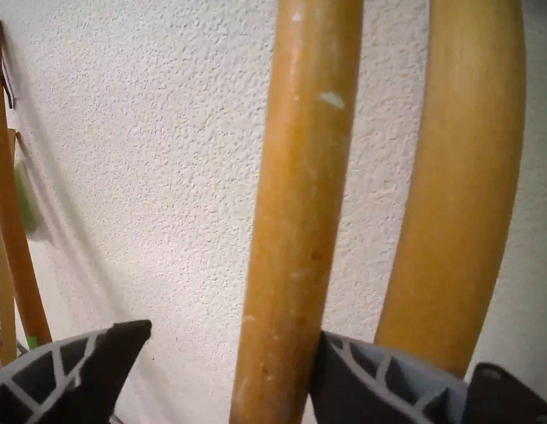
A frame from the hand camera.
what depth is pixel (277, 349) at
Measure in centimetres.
8.9
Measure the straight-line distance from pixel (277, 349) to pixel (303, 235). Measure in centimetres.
3.5
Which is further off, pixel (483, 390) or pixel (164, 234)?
pixel (164, 234)
